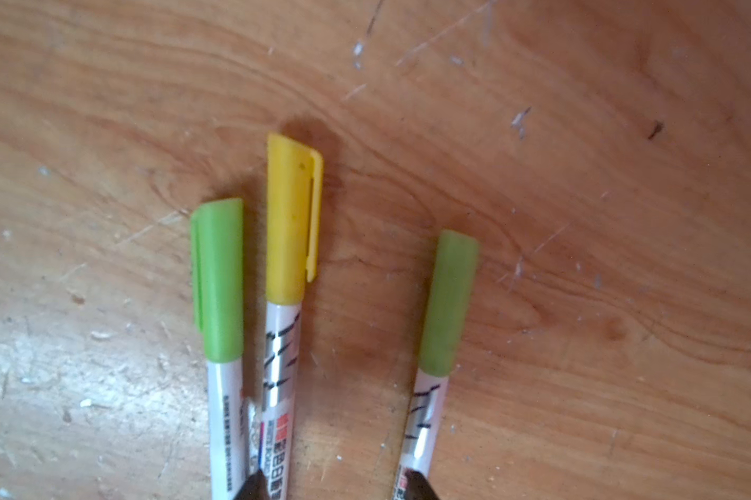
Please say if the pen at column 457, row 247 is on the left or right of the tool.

right

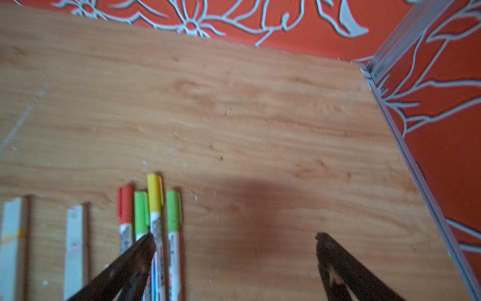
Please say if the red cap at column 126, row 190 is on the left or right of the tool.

left

